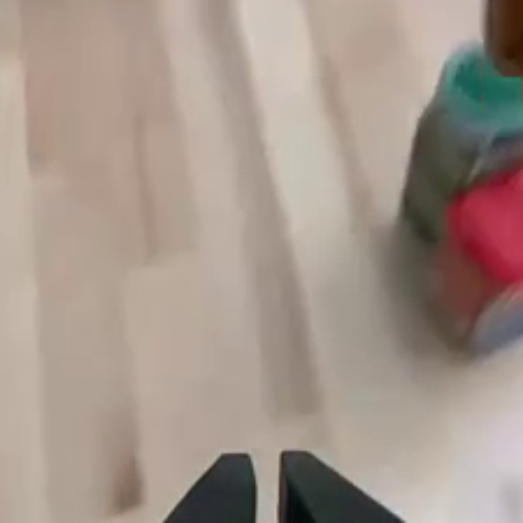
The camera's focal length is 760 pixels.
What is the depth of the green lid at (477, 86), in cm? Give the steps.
Actual size ~ 4.2 cm
Edges: (449, 59), (522, 131)
Size in the image = sqrt((522 - 449)**2 + (131 - 59)**2) = 103 px
Depth = focal length * actual size / size in the image = 760 * 4.2 / 103 = 31.0 cm
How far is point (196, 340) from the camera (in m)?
0.389
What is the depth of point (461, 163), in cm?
31.3
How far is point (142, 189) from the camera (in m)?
0.430
